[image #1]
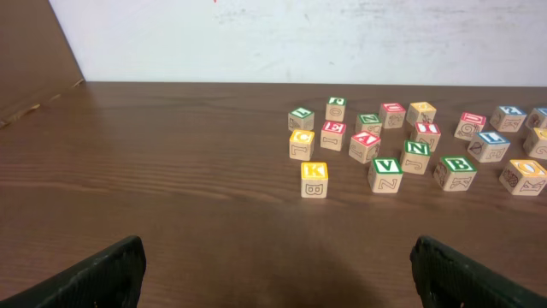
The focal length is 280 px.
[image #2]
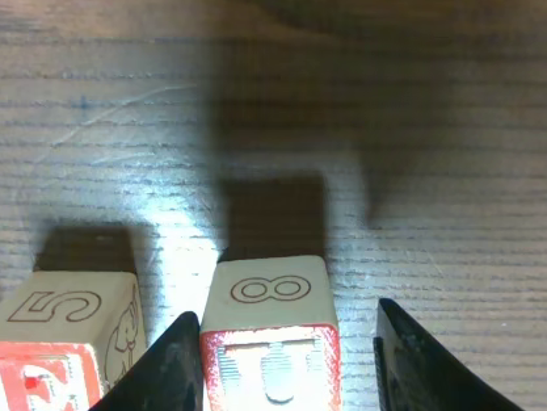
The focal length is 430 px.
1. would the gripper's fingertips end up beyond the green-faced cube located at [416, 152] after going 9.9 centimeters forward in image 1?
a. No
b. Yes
a.
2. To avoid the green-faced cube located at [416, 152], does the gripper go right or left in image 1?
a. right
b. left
b.
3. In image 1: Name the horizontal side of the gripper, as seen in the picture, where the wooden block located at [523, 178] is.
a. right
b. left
a.
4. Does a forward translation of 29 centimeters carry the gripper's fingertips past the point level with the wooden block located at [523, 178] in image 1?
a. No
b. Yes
b.
